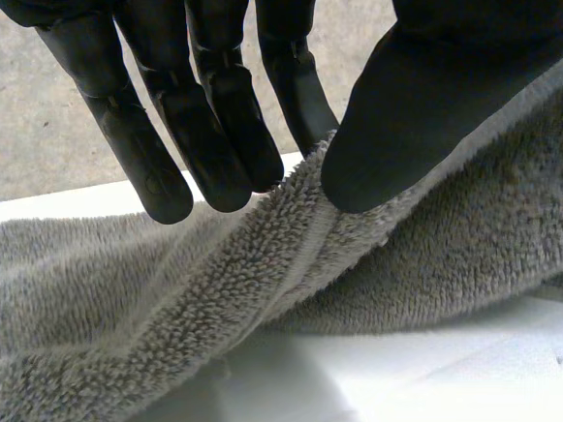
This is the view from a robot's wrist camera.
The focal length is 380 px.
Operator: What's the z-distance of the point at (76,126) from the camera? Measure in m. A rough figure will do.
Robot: About 0.55 metres.
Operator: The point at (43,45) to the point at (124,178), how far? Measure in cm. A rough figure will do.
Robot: About 21 centimetres.
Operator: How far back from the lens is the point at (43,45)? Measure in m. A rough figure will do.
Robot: About 0.51 metres.
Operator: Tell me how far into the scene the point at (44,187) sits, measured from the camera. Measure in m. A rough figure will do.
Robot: About 0.55 metres.
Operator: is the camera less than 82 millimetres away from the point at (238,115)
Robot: No.
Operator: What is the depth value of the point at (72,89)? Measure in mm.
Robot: About 536 millimetres.
